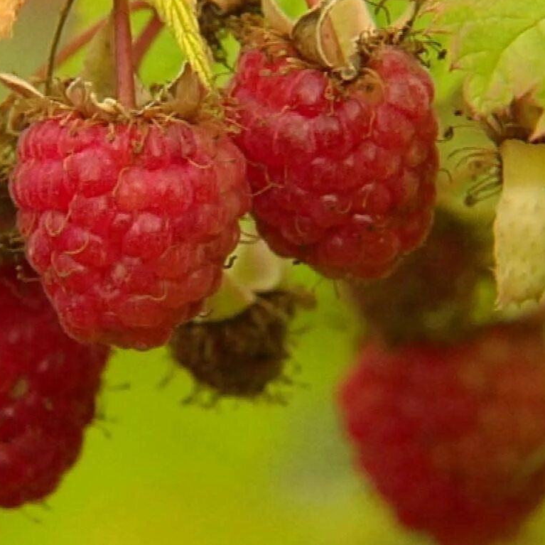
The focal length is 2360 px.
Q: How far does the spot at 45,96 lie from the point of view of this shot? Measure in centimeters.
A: Looks like 19.4 cm.
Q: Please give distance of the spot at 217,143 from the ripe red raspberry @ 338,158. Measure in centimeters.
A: I get 1.0 cm.
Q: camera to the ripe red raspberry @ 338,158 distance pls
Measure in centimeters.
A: Maybe 18.8 cm.
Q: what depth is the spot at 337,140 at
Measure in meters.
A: 0.188 m.
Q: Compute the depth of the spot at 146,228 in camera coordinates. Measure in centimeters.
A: About 18.5 cm from the camera.
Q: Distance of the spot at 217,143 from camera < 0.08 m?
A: no
